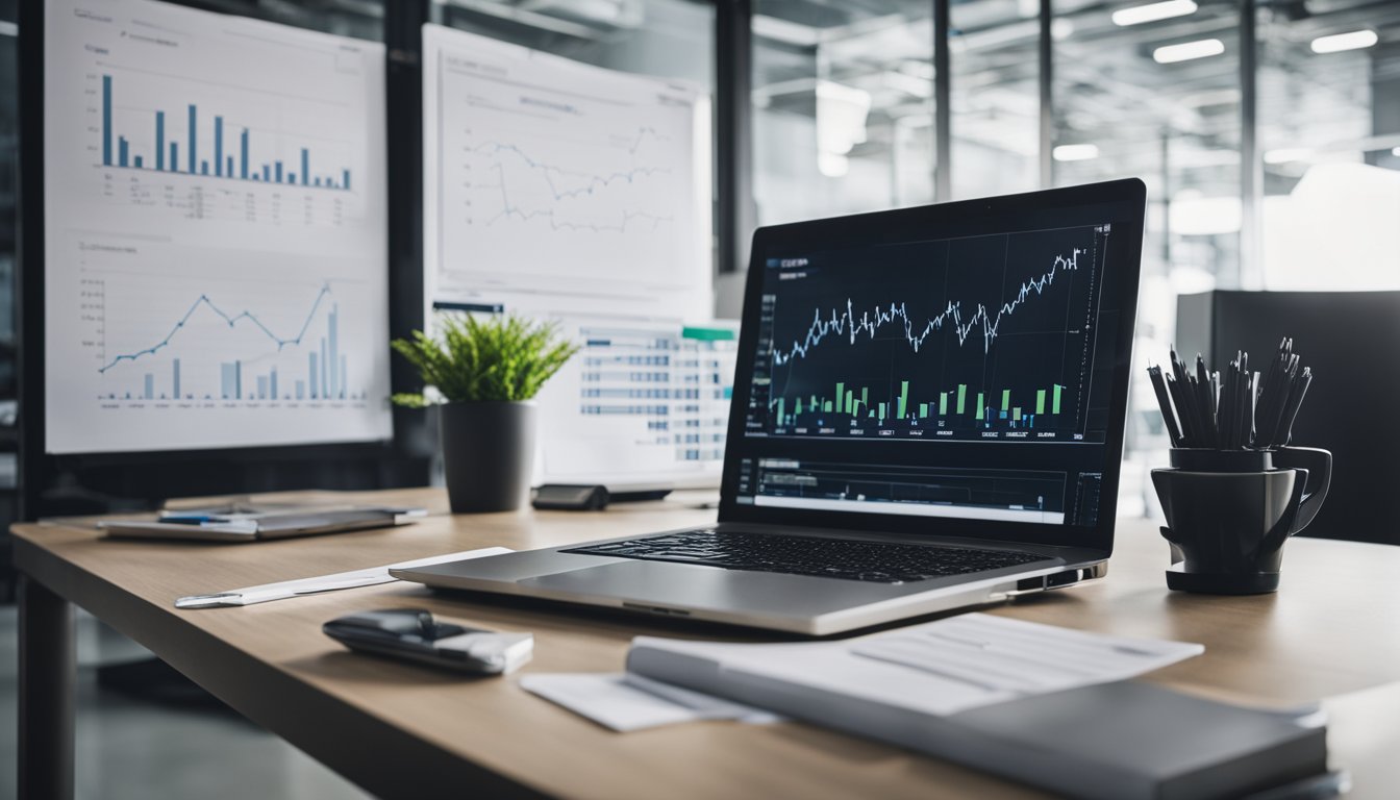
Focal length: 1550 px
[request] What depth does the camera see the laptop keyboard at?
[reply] Roughly 931 mm
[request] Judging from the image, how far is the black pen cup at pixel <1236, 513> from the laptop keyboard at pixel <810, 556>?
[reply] Roughly 246 mm
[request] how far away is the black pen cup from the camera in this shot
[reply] Roughly 886 mm
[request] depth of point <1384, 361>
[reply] Roughly 1318 mm
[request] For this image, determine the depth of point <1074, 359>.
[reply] Roughly 979 mm
